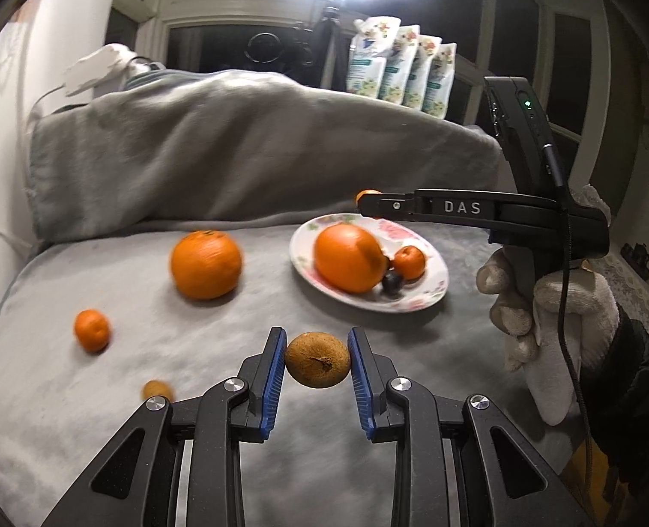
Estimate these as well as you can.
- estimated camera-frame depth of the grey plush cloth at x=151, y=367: 6.4 in
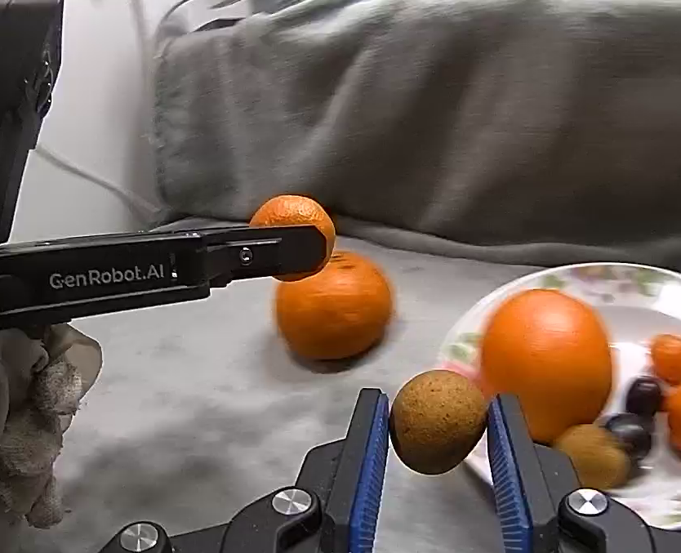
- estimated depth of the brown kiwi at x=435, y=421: 4.5 in
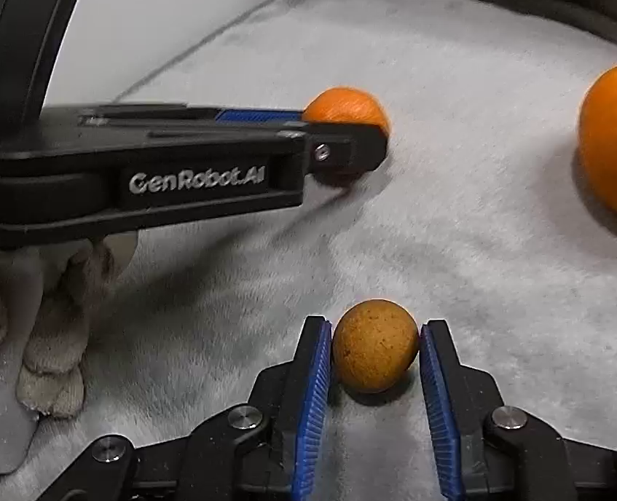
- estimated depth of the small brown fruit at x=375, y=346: 4.6 in
